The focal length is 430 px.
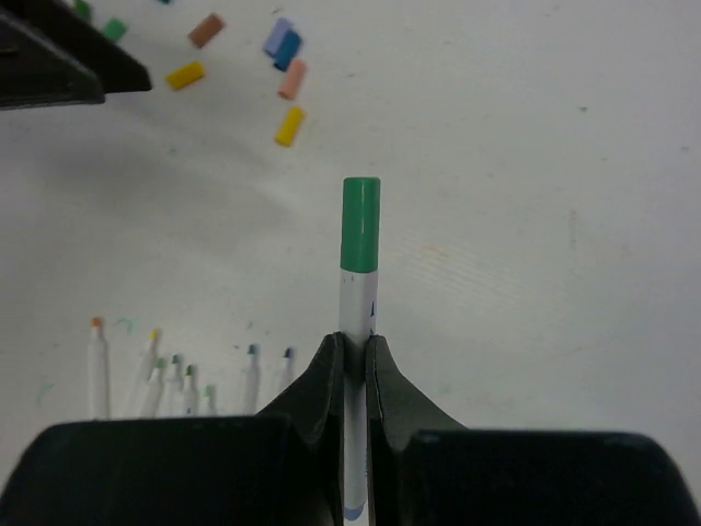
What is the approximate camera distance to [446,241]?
0.323 metres

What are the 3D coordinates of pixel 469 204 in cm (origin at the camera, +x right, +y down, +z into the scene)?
(8.2, -4.9, 32.3)

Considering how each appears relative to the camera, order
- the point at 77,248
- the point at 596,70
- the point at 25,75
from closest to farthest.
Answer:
the point at 25,75 → the point at 596,70 → the point at 77,248

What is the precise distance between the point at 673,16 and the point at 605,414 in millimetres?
295

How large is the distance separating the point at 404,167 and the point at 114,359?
11.02 inches

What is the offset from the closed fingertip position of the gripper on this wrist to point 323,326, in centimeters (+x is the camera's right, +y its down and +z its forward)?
(-2.6, 2.5, 18.0)

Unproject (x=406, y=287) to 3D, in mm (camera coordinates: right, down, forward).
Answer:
(36, 13, 324)

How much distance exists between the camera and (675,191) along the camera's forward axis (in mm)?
305

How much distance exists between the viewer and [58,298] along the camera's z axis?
35.9 cm

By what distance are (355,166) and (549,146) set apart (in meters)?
0.146

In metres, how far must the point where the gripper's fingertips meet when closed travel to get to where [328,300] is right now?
0.182

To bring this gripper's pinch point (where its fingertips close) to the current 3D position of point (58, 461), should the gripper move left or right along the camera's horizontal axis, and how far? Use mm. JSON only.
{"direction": "left", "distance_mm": 22}

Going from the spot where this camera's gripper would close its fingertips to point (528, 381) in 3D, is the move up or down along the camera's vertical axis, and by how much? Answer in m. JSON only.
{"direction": "down", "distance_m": 0.062}

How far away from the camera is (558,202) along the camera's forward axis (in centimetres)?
31.5

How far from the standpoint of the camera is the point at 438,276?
0.321 m

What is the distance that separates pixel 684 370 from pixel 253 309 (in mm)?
313

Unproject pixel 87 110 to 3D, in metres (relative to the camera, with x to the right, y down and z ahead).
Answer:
(-0.236, -0.139, 0.370)

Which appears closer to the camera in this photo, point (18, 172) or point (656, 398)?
point (656, 398)

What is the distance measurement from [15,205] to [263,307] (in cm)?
24.3

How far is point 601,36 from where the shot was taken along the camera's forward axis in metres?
0.320

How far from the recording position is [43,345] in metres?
0.357

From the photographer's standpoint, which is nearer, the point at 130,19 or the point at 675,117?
the point at 675,117

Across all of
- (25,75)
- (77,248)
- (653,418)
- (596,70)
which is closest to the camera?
(25,75)

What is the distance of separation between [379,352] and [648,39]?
0.347 meters

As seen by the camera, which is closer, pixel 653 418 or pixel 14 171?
pixel 653 418

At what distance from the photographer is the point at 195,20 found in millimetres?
363

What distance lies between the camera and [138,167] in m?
0.359
